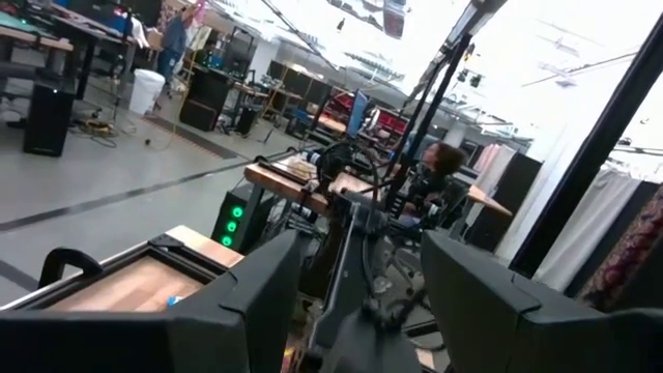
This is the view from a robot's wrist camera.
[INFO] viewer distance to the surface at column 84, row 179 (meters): 2.75
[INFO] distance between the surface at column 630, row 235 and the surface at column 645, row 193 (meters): 0.57
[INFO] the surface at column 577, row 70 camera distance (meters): 4.67
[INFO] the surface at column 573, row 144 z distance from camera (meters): 4.34
